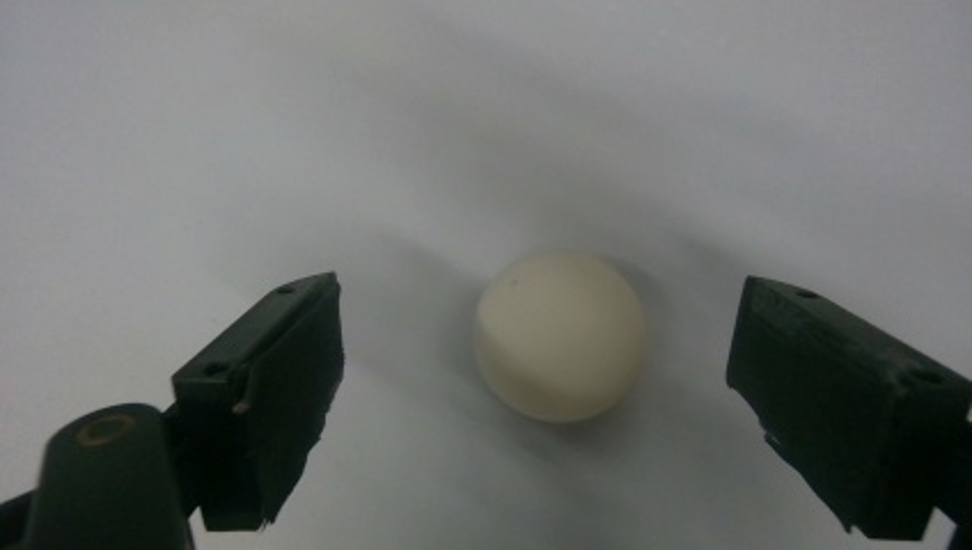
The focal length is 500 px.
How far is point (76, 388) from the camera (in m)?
0.14
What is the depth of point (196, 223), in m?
0.15
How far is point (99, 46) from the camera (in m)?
0.16
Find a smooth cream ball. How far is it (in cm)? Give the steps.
Location: (562, 326)
Opposite edges: (475, 336), (645, 336)
Span in pixels = 645 - 475 = 170 px
Physical span: about 3.6 cm
Depth = focal length * physical span / span in pixels = 500 * 3.6 / 170 = 10.6 cm
